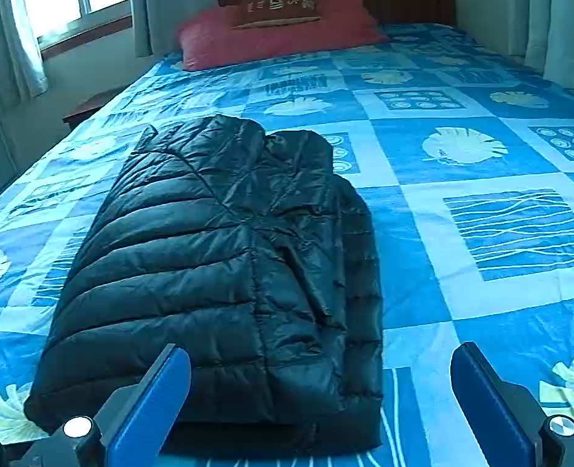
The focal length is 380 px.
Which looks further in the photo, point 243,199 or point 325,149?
point 325,149

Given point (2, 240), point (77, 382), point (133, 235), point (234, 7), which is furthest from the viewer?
point (234, 7)

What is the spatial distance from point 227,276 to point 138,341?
6.2 centimetres

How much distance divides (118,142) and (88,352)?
0.691 m

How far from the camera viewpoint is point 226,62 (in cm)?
129.9

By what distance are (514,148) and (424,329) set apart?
0.379 metres

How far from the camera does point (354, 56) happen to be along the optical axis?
1104mm

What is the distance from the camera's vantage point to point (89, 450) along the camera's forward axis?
0.216 feet

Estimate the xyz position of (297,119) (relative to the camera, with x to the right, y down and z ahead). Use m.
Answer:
(0.017, -0.212, 0.687)

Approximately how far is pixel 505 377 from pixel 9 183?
8.991 ft

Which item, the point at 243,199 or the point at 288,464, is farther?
the point at 243,199

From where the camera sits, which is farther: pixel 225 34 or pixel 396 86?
pixel 225 34

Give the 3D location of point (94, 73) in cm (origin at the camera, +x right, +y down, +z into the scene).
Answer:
(-108.8, -89.3, 179.5)

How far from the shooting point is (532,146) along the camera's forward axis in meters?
0.491

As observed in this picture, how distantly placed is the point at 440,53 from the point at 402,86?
0.483 metres

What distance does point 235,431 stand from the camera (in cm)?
20.7

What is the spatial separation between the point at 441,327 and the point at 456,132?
15.68 inches

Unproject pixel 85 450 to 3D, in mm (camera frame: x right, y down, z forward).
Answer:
(-46, 46, 65)

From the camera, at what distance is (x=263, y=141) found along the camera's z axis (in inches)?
14.36

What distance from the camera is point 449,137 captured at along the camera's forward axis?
0.545 metres

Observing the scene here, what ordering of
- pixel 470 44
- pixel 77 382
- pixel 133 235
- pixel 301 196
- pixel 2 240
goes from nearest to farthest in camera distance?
pixel 77 382 < pixel 133 235 < pixel 301 196 < pixel 2 240 < pixel 470 44

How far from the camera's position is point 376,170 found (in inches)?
19.33

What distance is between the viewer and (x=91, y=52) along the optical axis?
1737 mm
